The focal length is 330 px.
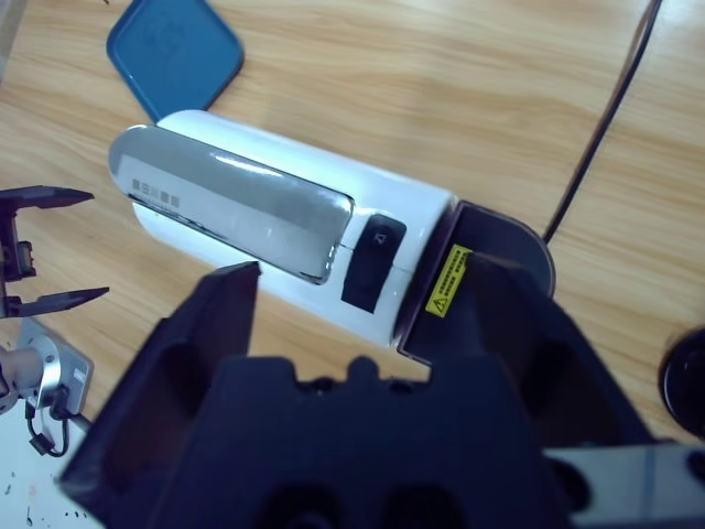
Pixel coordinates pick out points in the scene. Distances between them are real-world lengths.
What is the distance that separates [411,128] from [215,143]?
0.815 ft

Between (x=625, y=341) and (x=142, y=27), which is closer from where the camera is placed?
(x=625, y=341)

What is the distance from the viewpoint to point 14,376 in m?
0.478

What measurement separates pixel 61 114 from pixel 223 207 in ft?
2.010

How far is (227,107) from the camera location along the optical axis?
44.8cm

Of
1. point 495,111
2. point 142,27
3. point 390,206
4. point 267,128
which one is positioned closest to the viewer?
point 390,206

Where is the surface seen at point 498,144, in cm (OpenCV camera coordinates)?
(14.6, -14.4, 34.9)

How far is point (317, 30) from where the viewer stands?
1.340 feet

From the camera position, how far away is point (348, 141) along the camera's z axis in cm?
39.8

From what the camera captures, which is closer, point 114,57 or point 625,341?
point 625,341

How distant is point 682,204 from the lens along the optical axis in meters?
0.302

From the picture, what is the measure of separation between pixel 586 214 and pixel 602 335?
12.2 cm

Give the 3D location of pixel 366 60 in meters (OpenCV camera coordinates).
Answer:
(0.006, -0.264, 0.391)

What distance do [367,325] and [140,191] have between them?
0.165 metres

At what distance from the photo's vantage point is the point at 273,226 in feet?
0.580

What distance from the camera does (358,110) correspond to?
1.294 feet

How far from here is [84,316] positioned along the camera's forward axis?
1.732 ft

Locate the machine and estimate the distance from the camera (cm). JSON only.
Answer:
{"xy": [274, 238], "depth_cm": 17.7}
